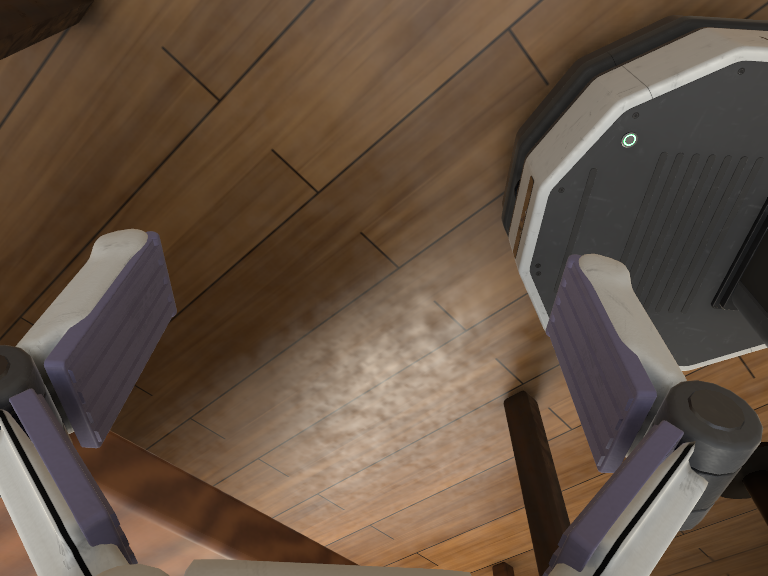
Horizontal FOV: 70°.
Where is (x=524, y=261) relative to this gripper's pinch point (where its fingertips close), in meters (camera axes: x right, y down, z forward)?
(0.225, -0.040, 0.715)

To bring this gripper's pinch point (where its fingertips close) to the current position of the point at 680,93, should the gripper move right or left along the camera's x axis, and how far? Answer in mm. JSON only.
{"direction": "right", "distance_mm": 381}

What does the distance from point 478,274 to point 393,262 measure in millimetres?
187

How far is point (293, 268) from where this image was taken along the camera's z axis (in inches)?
46.26

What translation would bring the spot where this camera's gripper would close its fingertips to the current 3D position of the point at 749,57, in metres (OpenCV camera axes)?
(0.451, -0.279, 0.527)

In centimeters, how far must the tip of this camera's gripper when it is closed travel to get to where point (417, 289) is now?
107.1

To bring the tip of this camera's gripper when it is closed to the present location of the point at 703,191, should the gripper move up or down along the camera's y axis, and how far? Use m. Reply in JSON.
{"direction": "up", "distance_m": 0.135}

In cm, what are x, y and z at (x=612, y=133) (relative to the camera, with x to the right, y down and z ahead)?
(30.4, -20.5, 72.3)

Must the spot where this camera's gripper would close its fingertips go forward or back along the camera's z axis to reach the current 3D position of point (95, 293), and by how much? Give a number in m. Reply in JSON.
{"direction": "back", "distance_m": 0.029}

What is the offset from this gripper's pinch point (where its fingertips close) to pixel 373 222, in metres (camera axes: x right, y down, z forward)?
(-0.016, -0.131, 0.966)

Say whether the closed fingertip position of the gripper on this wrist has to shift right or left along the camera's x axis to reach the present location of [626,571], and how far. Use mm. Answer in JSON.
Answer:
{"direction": "right", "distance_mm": 39}

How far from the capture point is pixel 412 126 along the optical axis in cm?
98.1

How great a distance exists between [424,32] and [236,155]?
404 mm

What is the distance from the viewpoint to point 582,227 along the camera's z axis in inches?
31.92

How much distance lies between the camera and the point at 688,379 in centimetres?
136.3

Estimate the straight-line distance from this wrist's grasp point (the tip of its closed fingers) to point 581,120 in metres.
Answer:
0.72

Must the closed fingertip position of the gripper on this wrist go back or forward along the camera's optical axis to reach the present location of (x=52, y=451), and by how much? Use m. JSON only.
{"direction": "back", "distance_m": 0.057}

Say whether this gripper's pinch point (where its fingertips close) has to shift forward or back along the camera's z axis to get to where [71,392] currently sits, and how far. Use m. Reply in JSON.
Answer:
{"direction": "back", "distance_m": 0.039}

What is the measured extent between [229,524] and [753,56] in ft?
2.56

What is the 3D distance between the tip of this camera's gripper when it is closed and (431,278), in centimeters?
105.5
